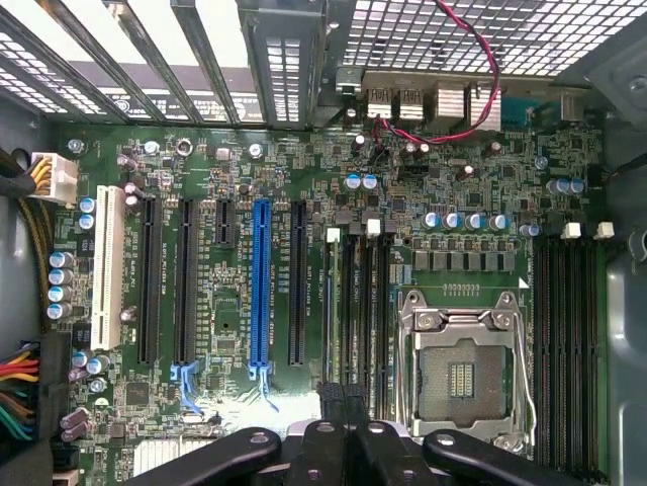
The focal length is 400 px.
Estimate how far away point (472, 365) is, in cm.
23.0
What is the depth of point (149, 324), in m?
0.218
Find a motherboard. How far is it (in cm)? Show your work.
Pixel: (273, 265)
Endpoints: (67, 305), (539, 303)
Apparent span = √((539 - 67)² + (305 - 303)²) = 472 px
Actual span ≈ 27.3 cm
Depth = focal length × actual span / apparent span = 400 × 27.3 / 472 = 23.1 cm
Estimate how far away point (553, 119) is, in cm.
22.6
